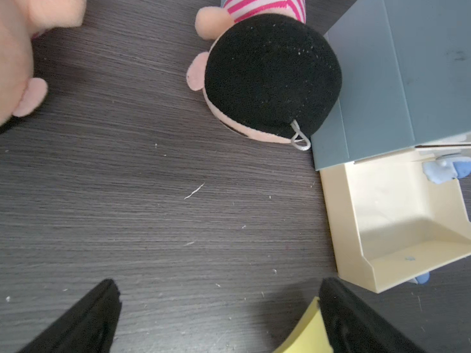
To line up with the plush toy seen at [266, 76], the gripper must shift right.
The axial distance from the jaws to the plush toy seen at [266, 76] is 3.8 inches.
As shown by the wrist cam, the gripper reaches the plush toy seen at [266, 76] in aim by moving up.
